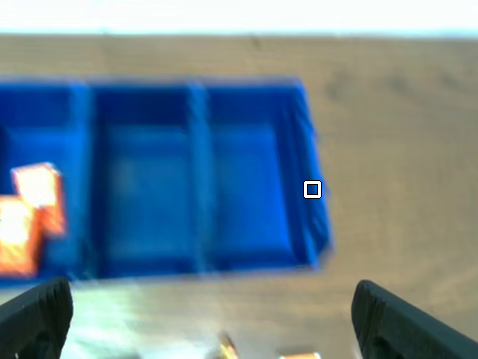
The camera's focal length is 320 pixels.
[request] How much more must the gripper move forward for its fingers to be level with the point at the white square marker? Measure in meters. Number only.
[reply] 0.178
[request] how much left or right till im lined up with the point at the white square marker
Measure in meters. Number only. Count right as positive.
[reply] 0.080
